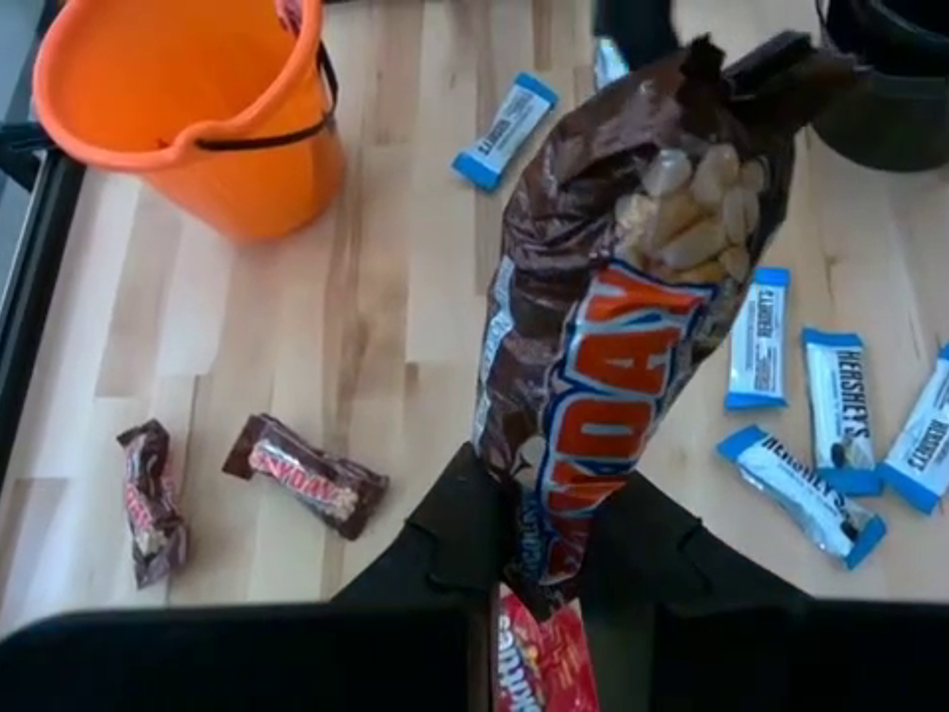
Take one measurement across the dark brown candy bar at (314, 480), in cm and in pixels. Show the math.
Physical size: about 9.4 cm
Edges: (238, 440), (375, 512)
Size in pixels = sqrt((375 - 238)^2 + (512 - 440)^2) = 155 px
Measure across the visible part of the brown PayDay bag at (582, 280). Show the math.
Physical size: about 2.8 cm
Edges: (503, 240), (715, 348)
Size in pixels = sqrt((715 - 503)^2 + (348 - 240)^2) = 238 px
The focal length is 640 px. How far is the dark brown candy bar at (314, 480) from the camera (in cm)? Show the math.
Depth = focal length * physical size / size in pixels = 640 * 9.4 / 155 = 38.8 cm
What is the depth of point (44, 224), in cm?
47.4
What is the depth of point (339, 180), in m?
0.46
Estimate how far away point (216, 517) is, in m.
0.39
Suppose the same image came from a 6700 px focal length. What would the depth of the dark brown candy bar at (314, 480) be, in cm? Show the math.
Depth = focal length * physical size / size in pixels = 6700 * 9.4 / 155 = 406.3 cm
